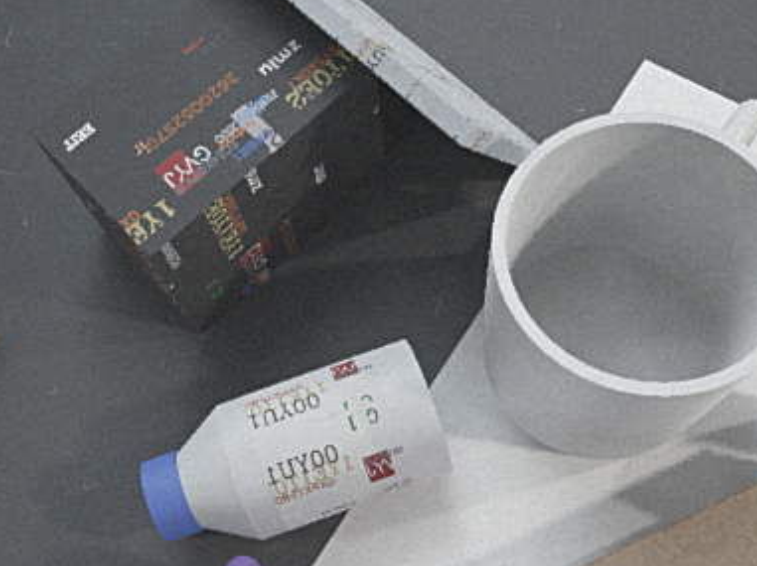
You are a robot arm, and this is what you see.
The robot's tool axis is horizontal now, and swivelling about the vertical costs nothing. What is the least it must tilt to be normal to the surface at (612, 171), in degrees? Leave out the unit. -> 1
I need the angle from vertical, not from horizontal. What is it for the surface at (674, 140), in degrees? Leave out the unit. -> 0
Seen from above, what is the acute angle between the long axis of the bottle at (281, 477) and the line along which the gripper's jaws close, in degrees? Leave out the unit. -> 18
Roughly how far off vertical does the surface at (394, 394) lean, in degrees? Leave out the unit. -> 87
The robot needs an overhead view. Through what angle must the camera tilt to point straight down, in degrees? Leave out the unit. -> 23
